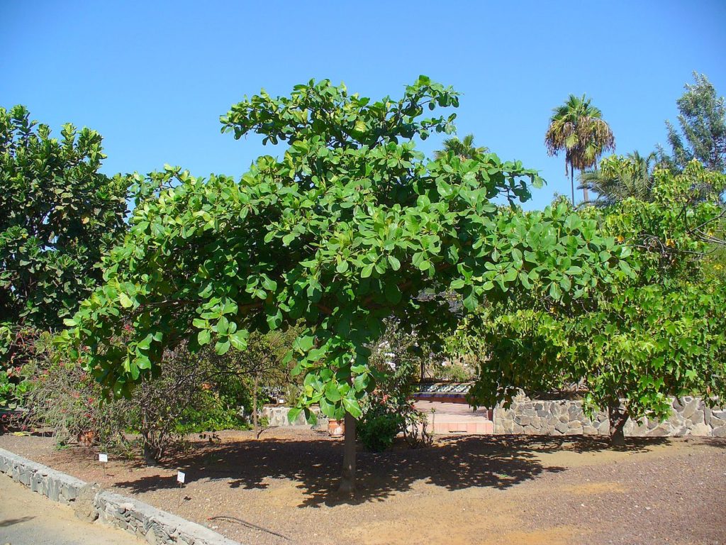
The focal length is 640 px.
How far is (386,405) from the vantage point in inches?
438

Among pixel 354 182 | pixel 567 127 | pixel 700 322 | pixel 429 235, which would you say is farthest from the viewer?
pixel 567 127

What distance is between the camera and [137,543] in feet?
21.0

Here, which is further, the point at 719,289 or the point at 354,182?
the point at 719,289

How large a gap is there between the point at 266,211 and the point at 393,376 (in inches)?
236

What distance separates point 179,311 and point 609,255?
4.79m

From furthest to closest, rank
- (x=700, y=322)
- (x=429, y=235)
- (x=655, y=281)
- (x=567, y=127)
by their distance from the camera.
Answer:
(x=567, y=127) > (x=655, y=281) > (x=700, y=322) > (x=429, y=235)

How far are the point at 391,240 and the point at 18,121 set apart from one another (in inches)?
458

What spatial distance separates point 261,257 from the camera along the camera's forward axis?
6660 mm

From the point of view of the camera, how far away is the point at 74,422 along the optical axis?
988 cm

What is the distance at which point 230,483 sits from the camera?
8305 mm

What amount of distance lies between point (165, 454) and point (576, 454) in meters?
6.78

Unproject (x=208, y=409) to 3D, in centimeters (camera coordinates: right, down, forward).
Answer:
(-251, 223, 1034)

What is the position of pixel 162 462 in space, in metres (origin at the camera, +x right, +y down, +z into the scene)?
(-3.25, 3.06, 10.27)

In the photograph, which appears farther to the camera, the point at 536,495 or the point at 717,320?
the point at 717,320

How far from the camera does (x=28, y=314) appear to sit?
44.0 ft

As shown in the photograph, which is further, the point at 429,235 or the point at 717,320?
the point at 717,320

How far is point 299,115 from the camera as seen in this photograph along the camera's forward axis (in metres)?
7.20

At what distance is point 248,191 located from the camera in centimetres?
595

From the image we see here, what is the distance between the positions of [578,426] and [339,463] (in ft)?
18.9

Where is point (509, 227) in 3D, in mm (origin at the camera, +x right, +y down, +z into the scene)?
(1333, -410, 5789)

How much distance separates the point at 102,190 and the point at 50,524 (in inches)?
283

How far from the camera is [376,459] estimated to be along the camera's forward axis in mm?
9664
